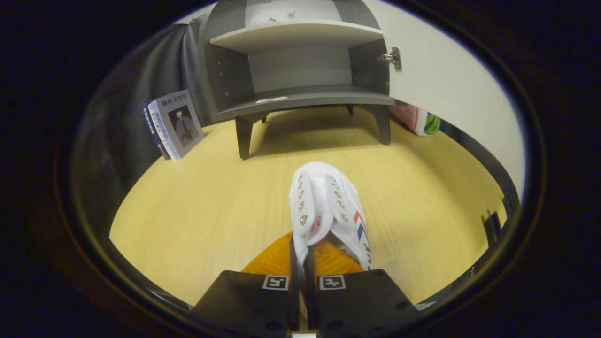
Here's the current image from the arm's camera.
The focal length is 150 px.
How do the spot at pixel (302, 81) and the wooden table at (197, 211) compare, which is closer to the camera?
The wooden table at (197, 211) is closer.

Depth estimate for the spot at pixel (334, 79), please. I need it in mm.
416 mm or so.

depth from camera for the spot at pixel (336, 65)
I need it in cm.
37.9 cm.

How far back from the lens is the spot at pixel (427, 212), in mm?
The depth is 186 mm.

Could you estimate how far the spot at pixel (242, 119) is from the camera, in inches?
Approximately 10.7 in.

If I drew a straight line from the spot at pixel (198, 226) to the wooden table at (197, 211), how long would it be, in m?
0.037 m or so.

